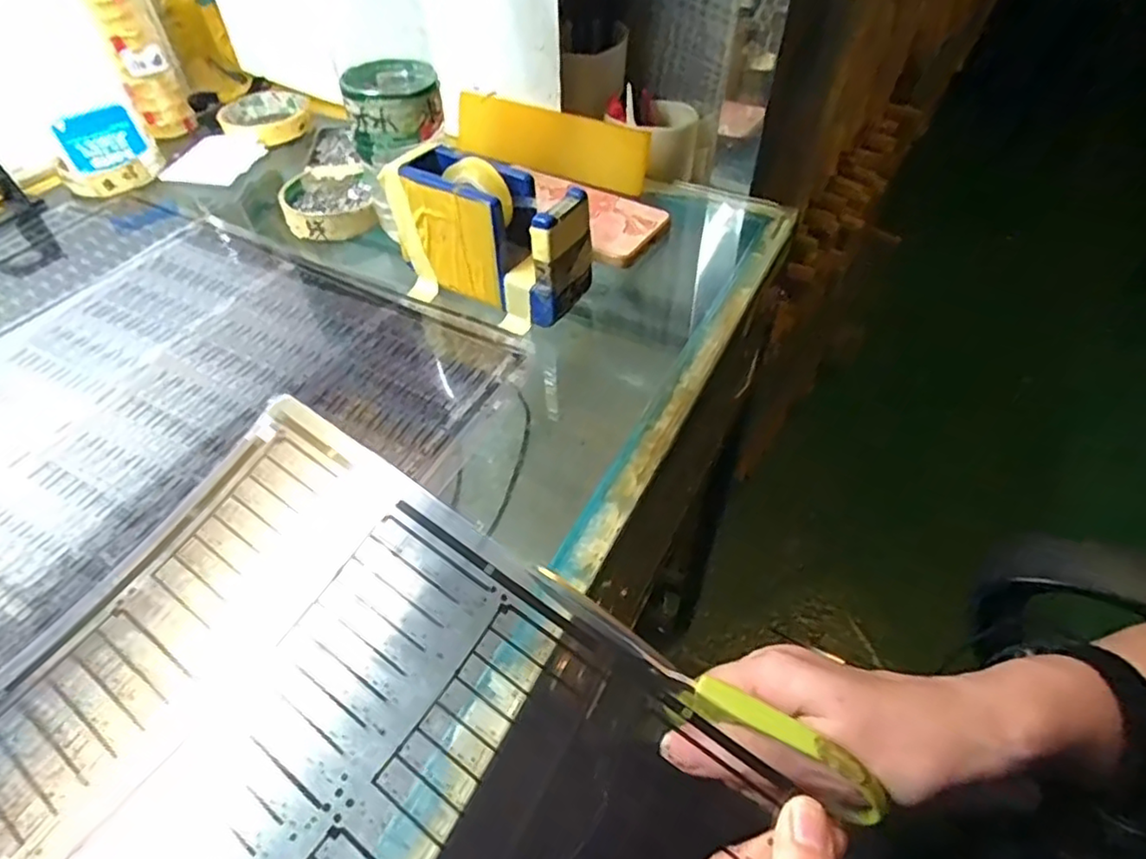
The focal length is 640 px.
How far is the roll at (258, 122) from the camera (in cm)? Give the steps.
Endpoints: (219, 125), (309, 104)
Physical size ≈ 9.1 cm
Size in the image = √((309 − 219)² + (125 − 104)²) = 92 px
Depth = focal length × physical size / size in the image = 640 × 9.1 / 92 = 63.3 cm
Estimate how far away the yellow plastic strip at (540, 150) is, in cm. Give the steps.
Endpoints: (457, 119), (646, 166)
Physical size ≈ 17.2 cm
Size in the image = √((646 − 457)² + (166 − 119)²) = 195 px
Depth = focal length × physical size / size in the image = 640 × 17.2 / 195 = 56.5 cm
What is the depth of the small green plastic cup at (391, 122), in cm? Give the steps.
Endpoints: (352, 66), (378, 171)
Physical size ≈ 7.5 cm
Size in the image = √((378 − 352)² + (171 − 66)²) = 108 px
Depth = focal length × physical size / size in the image = 640 × 7.5 / 108 = 44.4 cm
